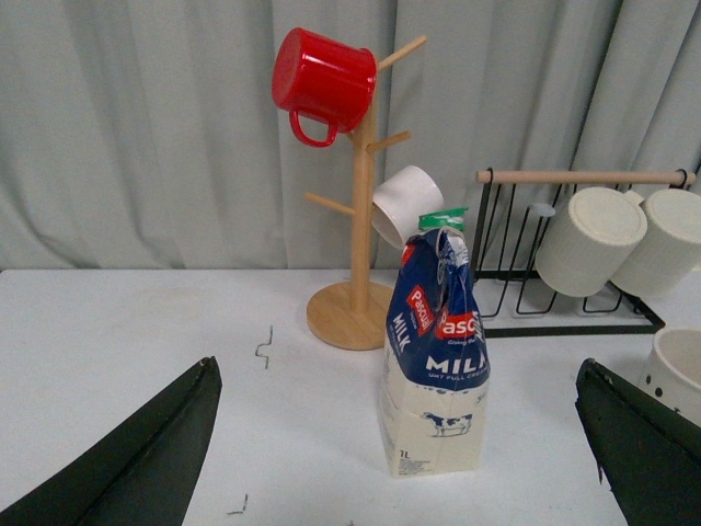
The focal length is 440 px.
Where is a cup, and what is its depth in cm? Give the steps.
Position in the image: (324, 79)
Edge pixels: (272, 76), (368, 107)
Size in the image = sqrt((368 - 272)^2 + (107 - 76)^2) = 101 px
Actual size: about 8.8 cm
Depth = focal length * actual size / size in the image = 440 * 8.8 / 101 = 38.3 cm
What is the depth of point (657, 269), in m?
0.455
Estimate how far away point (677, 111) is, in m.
0.505
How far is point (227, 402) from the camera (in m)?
0.424
